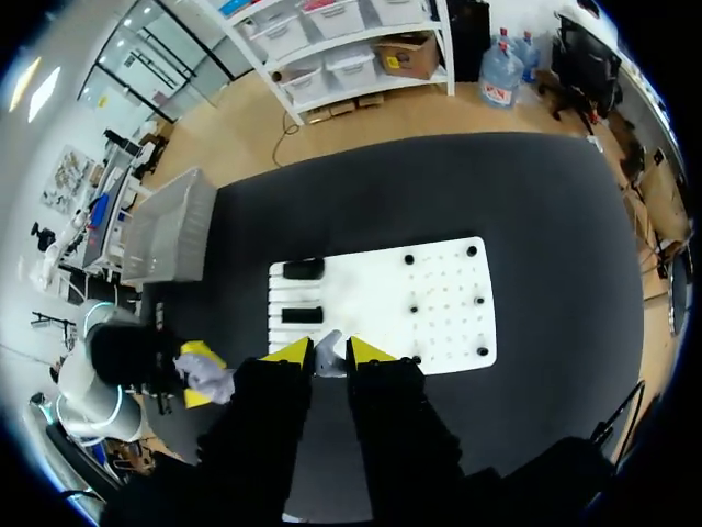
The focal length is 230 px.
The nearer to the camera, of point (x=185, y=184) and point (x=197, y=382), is point (x=197, y=382).
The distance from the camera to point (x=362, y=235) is 31.2 centimetres.
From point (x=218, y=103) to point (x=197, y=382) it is 334.2 centimetres.
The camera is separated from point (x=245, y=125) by 181.6 centimetres.
